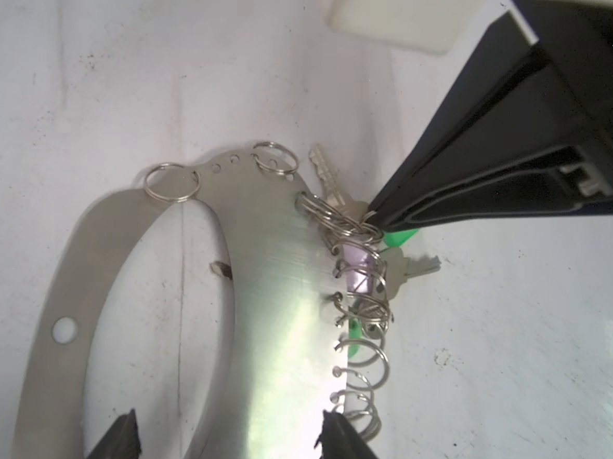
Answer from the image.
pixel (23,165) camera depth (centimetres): 12
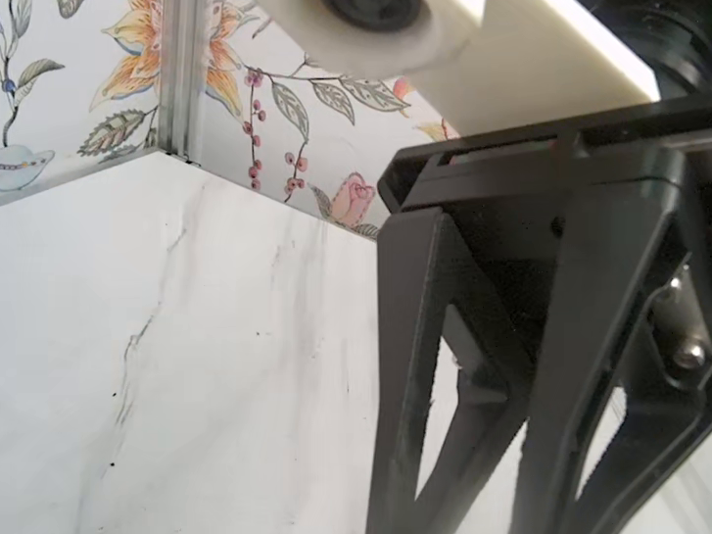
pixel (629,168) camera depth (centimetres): 13
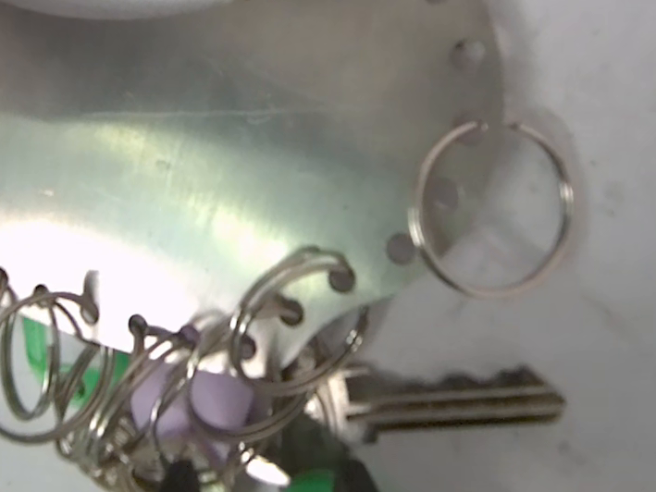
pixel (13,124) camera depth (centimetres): 11
